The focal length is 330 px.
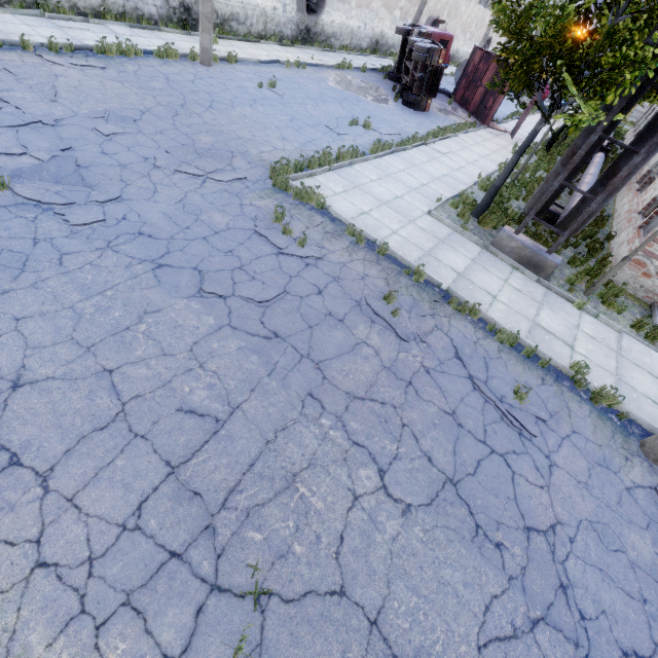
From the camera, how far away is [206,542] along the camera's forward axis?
3320mm

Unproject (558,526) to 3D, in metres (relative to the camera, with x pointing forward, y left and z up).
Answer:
(4.54, -3.17, -2.73)

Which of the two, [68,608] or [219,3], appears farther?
[219,3]

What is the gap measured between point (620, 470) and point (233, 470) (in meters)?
6.25

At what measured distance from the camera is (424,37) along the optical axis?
18281 mm

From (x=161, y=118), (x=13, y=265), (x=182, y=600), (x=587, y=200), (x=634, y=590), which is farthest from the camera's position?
(x=161, y=118)

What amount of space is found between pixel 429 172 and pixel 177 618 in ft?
45.3

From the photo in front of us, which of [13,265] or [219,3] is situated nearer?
[13,265]

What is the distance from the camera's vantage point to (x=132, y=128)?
331 inches

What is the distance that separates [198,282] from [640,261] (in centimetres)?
1239

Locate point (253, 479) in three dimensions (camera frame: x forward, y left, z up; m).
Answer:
(3.82, 0.88, -1.75)

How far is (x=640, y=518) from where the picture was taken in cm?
499

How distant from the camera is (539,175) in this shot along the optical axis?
15.6 m

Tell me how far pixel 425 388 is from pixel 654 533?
3878 mm

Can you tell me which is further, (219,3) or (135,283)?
(219,3)

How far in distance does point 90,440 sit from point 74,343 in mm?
1419

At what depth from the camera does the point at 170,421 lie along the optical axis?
402cm

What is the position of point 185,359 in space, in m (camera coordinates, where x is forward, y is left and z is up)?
(4.61, 2.01, -0.43)

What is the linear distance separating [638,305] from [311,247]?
10.2 m

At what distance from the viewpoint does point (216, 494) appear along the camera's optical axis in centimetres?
362

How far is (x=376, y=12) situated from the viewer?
82.4 ft

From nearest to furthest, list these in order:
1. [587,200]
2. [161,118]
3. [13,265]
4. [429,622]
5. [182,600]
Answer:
[182,600] < [429,622] < [13,265] < [587,200] < [161,118]

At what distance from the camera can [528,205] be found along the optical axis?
932 cm
